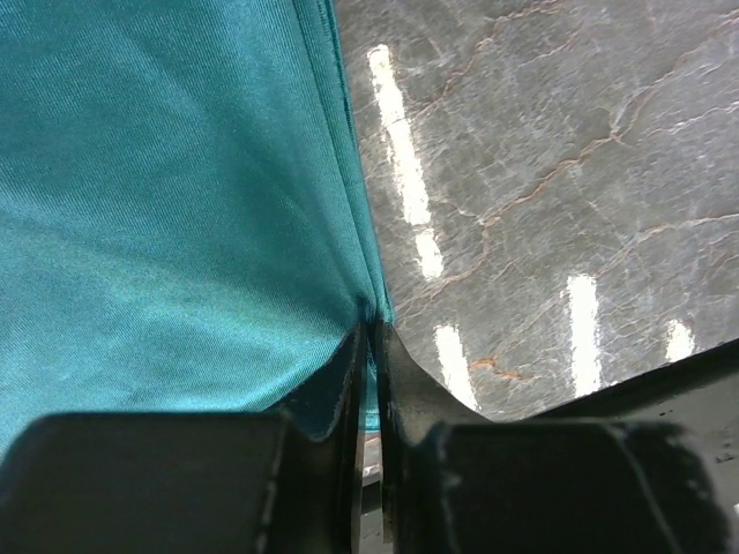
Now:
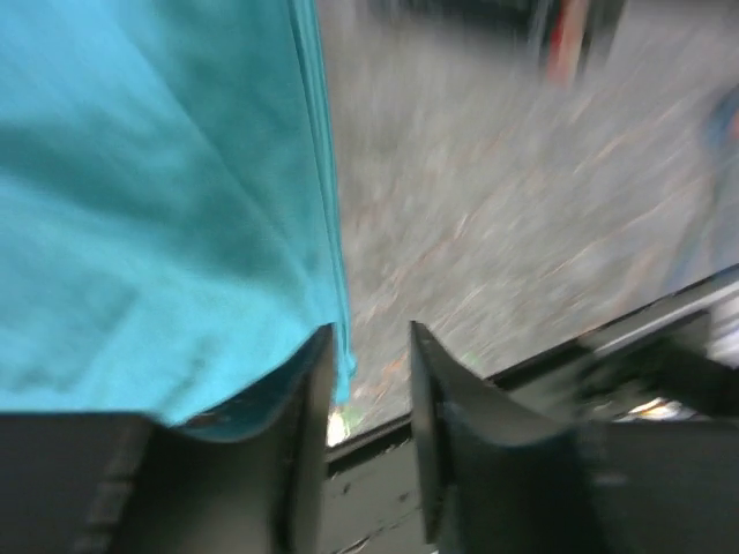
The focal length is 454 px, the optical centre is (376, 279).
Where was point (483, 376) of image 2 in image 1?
[649, 359]
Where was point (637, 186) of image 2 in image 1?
out of view
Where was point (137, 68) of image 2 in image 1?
out of view
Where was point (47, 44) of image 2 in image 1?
out of view
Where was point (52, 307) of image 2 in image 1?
out of view
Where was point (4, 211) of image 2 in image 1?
out of view
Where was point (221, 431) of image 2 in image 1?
on the gripper
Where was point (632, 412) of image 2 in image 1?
out of view
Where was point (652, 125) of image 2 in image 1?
out of view
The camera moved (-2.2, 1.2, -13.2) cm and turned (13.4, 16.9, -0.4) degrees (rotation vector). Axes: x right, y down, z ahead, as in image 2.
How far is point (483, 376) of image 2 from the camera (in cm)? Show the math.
Match in image 1: (649, 359)
Lens distortion: small
With the camera's turn undone = (649, 359) rotated by (-13.4, -16.9, 0.4) degrees = (501, 460)
Parallax in y = 460 − 376 = 84 px
Pixels from centre = 460 − 279 = 181 px
Depth = (focal length × move down − pixels from centre × move ahead) ÷ parallax = (454 × 1.2 − 181 × (-13.2)) ÷ 84 = (544.8 − (-2389.2)) ÷ 84 = 2934 ÷ 84 = 34.9 cm
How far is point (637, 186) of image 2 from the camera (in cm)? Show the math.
Match in image 1: out of view, so can't triangulate
Estimated depth ≈ 38.5 cm
